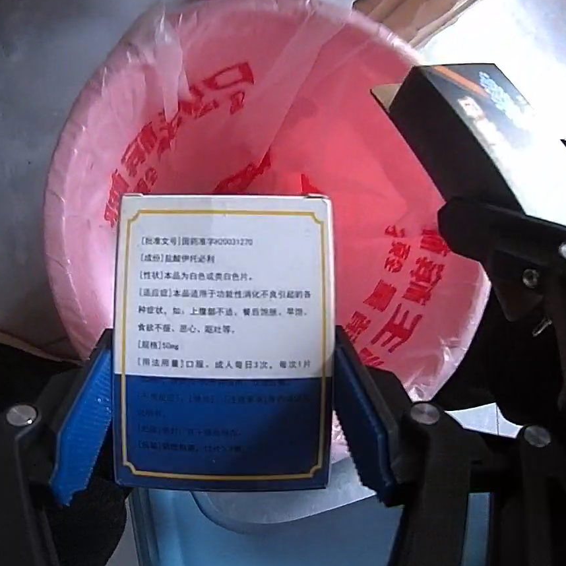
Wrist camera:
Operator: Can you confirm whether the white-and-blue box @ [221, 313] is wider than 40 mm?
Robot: Yes.
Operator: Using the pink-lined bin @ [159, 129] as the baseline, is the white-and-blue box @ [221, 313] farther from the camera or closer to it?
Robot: Closer.
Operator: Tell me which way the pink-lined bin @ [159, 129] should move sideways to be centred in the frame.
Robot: Right.
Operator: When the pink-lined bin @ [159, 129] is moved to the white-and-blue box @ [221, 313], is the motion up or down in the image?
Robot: Down.
